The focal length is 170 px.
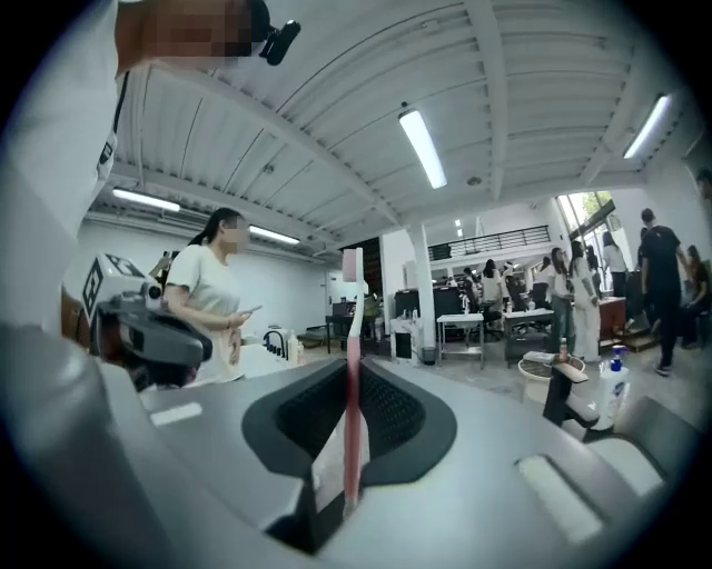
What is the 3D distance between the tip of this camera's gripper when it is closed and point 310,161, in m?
2.406

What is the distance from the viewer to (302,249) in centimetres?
480.9

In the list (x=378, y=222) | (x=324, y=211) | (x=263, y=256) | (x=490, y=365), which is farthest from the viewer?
(x=263, y=256)

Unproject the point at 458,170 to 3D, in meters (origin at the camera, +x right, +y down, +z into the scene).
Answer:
(1.483, -1.584, 1.970)

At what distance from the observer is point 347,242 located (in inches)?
161.73

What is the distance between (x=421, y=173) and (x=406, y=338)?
253.2cm

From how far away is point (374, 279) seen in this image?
441.1 cm

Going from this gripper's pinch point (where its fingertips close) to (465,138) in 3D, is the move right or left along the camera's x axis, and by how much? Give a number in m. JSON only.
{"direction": "right", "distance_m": 1.275}

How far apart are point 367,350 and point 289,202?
3.320 metres

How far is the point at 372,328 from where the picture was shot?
3543mm

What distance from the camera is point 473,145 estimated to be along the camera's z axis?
4.855 feet

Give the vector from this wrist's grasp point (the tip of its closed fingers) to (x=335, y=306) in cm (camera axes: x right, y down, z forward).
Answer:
(-53.7, 63.3, 422.2)

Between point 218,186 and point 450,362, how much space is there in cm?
459.6

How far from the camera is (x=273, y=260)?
4.419 m

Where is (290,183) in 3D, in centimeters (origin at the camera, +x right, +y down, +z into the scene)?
(-97.1, -142.7, 222.0)

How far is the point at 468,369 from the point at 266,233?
13.489ft

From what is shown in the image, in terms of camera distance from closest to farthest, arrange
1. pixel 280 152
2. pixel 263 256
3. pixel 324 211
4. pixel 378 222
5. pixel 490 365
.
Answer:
pixel 280 152
pixel 490 365
pixel 324 211
pixel 378 222
pixel 263 256

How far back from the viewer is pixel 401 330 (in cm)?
264.0

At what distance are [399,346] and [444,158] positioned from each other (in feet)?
9.383

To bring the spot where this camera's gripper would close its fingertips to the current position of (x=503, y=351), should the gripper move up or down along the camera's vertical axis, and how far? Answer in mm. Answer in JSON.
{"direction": "down", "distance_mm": 1234}

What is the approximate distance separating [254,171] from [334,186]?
3.851 feet

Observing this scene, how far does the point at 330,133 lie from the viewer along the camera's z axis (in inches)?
57.68

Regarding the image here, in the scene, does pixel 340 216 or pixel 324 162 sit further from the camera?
pixel 340 216

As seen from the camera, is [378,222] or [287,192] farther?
[378,222]

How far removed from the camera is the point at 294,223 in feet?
10.609

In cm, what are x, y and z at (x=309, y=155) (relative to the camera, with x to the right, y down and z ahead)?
(-50.7, -136.5, 156.4)
